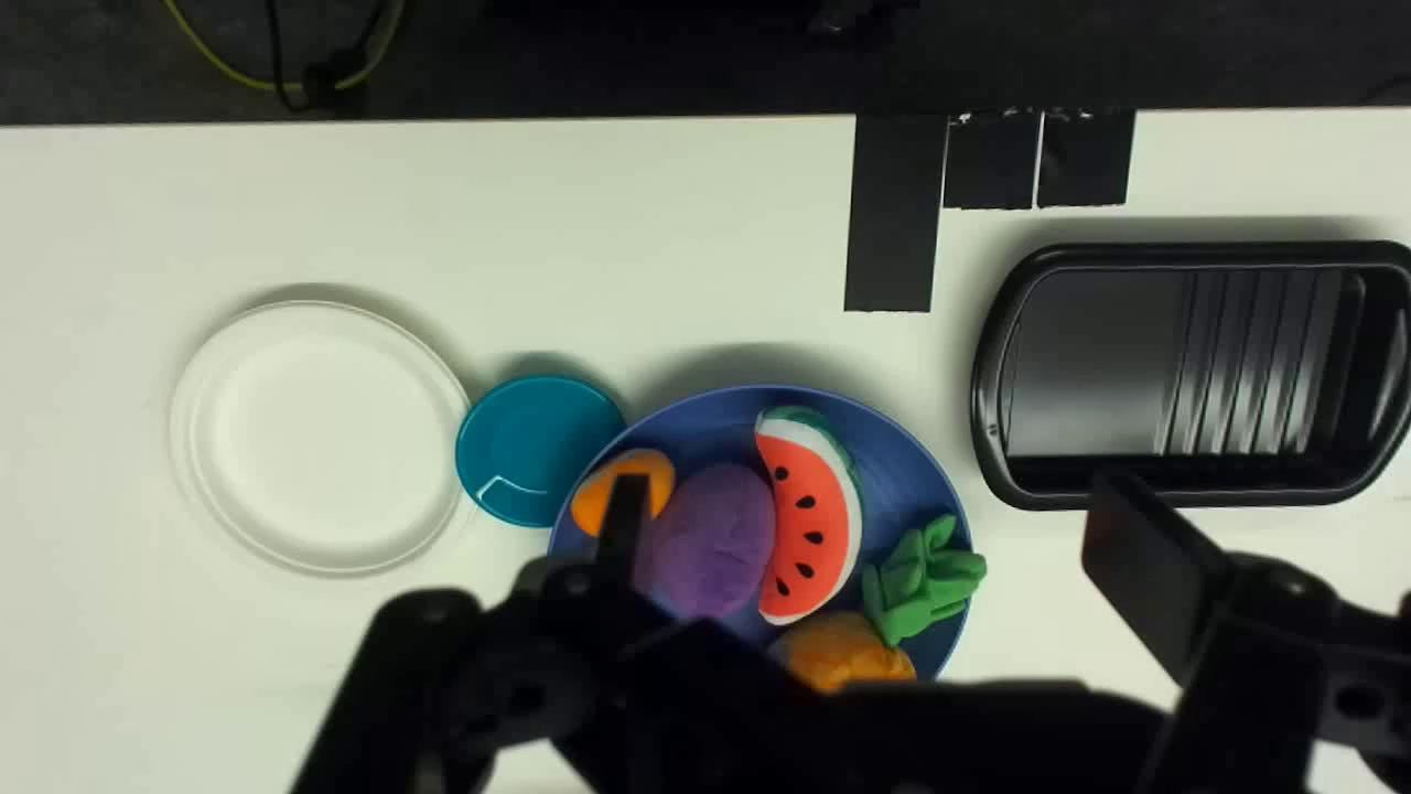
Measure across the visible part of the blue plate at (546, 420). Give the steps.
True span ~ 9.4 cm
Edge pixels: (481, 505), (577, 380)
Span in the image = sqrt((577 - 481)**2 + (505 - 380)**2) = 158 px
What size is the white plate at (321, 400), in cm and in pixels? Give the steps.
True span ~ 15.8 cm
Edge pixels: (171, 437), (454, 437)
Span in the image = 454 - 171 = 283 px
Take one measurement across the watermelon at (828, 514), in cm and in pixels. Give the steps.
True span ~ 4.6 cm
Edge pixels: (776, 516), (861, 514)
Span in the image = sqrt((861 - 776)**2 + (516 - 514)**2) = 85 px
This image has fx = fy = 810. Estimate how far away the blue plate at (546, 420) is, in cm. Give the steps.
Distance = focal length * true span / span in the image = 810 * 9.4 / 158 = 48.2 cm
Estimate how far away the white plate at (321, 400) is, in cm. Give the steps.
Distance = focal length * true span / span in the image = 810 * 15.8 / 283 = 45.2 cm
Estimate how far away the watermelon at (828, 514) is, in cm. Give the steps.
Distance = focal length * true span / span in the image = 810 * 4.6 / 85 = 43.8 cm
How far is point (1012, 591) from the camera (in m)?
0.522
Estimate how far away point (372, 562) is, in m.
0.493
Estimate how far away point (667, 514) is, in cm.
44.8
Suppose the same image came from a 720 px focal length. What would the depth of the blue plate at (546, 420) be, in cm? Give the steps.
Distance = focal length * true span / span in the image = 720 * 9.4 / 158 = 42.8 cm
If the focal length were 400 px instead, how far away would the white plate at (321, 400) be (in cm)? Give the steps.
Distance = focal length * true span / span in the image = 400 * 15.8 / 283 = 22.3 cm
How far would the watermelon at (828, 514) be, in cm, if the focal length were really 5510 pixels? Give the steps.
Distance = focal length * true span / span in the image = 5510 * 4.6 / 85 = 298.2 cm
